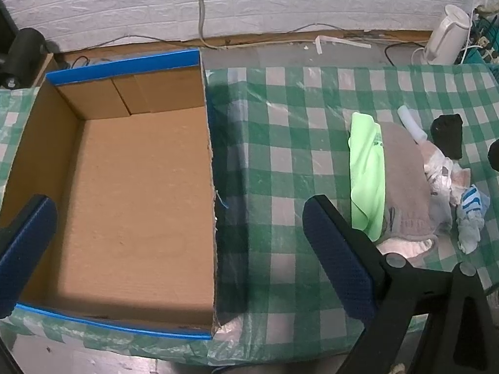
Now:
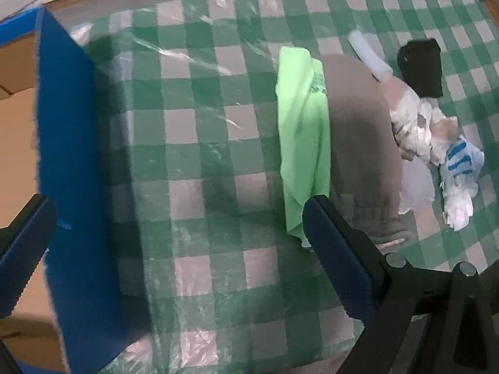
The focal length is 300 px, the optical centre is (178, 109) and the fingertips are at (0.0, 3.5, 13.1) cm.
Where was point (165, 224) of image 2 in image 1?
[267, 227]
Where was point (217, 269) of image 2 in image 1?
[300, 265]
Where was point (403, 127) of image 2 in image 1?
[431, 176]
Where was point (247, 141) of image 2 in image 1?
[326, 176]
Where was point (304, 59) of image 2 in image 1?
[369, 122]
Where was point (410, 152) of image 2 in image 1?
[436, 194]
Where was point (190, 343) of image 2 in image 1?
[274, 323]
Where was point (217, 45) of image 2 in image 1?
[308, 105]
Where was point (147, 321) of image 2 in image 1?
[242, 304]
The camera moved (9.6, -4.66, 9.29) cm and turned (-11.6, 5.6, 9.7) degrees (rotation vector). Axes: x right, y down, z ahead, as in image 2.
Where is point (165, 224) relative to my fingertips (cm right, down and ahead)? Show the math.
In image 1: (267, 227)
Lens distortion: too large to triangulate
Depth by eye ≈ 24.6 cm
Right of the camera ≈ -1.1 cm
Down from the camera ≈ 9.9 cm
From the fingertips = (right, down, depth) - fingertips = (-1.1, 9.9, 24.6) - (0.0, 3.5, 13.1) = (-1.1, 6.4, 11.5) cm
Is that point where the fingertips would close? no
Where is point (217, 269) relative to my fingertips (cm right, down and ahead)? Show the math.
In image 1: (300, 265)
Lens distortion: too large to triangulate
Depth by eye ≈ 22.9 cm
Right of the camera ≈ 3.3 cm
Down from the camera ≈ 13.7 cm
From the fingertips = (right, down, depth) - fingertips = (3.3, 13.7, 22.9) - (0.0, 3.5, 13.1) = (3.3, 10.2, 9.8) cm
Is that point where the fingertips would close? no
